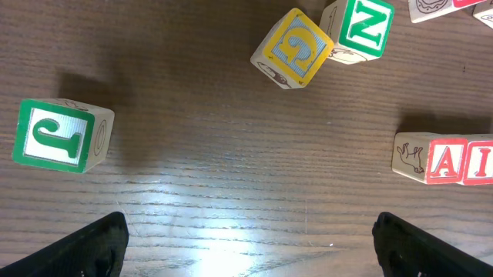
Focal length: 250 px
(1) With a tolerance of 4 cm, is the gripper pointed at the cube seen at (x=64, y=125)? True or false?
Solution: False
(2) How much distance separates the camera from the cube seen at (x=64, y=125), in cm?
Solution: The cube seen at (x=64, y=125) sits about 11.3 cm away.
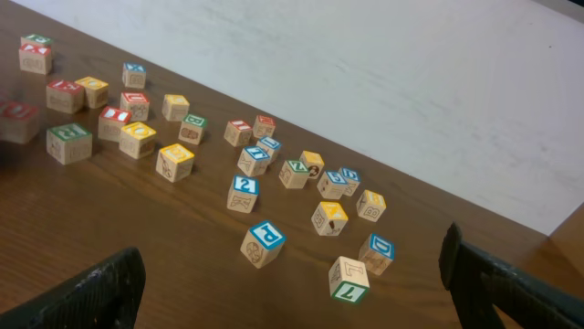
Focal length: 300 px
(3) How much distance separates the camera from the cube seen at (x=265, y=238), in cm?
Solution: The cube seen at (x=265, y=238) sits about 29.1 cm away.
